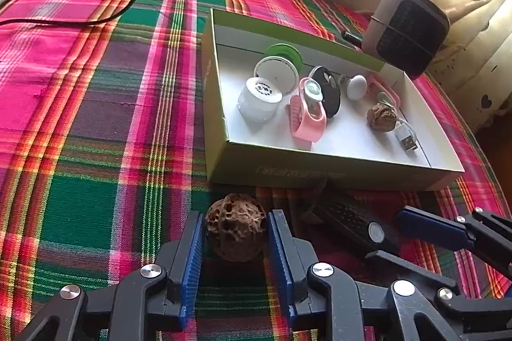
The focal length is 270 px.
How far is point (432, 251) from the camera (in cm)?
16.6
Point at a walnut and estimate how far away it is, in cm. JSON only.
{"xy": [235, 220], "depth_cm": 10.6}
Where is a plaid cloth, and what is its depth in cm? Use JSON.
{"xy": [52, 161], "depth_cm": 12.2}
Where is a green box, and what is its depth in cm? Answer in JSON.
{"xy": [245, 153], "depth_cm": 12.3}
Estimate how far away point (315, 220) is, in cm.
15.0
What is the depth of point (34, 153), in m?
0.120
